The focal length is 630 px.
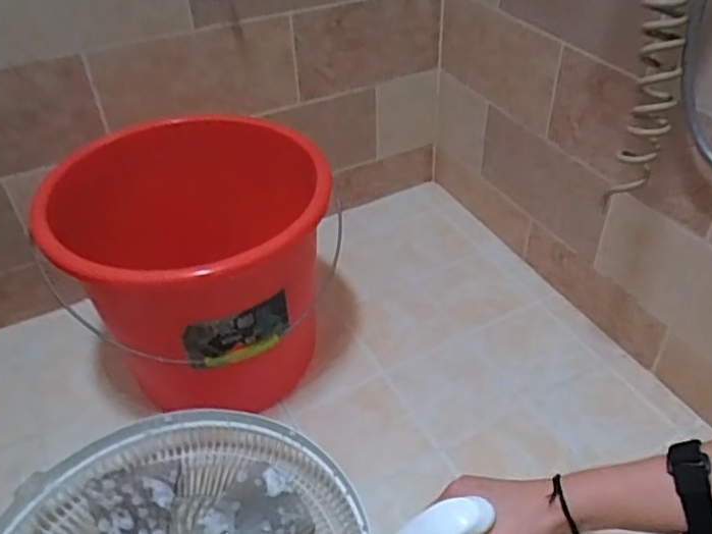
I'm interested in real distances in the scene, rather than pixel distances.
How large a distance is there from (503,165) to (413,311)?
31.1cm

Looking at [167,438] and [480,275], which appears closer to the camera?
[167,438]

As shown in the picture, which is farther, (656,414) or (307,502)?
(656,414)

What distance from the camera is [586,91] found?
892 millimetres

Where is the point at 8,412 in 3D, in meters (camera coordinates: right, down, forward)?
(-0.494, 0.207, 0.942)

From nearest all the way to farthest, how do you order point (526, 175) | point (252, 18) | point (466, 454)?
point (466, 454)
point (252, 18)
point (526, 175)

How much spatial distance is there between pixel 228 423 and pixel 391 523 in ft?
0.790

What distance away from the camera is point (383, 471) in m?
0.826

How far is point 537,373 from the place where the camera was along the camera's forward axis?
948mm

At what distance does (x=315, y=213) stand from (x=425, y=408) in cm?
33.4

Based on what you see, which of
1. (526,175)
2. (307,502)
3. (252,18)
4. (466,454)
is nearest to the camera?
(307,502)

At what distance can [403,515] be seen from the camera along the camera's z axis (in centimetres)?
79.0

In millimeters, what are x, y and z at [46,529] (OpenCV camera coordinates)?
(-356, 303, 759)

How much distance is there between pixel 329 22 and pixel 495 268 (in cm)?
50.1

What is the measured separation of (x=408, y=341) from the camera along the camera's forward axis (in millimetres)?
1009

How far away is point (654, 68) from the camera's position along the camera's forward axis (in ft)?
2.280

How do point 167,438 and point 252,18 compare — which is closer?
point 167,438

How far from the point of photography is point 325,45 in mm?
1045

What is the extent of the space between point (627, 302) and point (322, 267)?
498 millimetres

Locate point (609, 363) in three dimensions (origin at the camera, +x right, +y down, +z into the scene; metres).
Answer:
(0.395, 0.150, 0.962)

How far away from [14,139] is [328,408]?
0.575m

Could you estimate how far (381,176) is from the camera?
1.271 meters

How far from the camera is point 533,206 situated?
1073mm
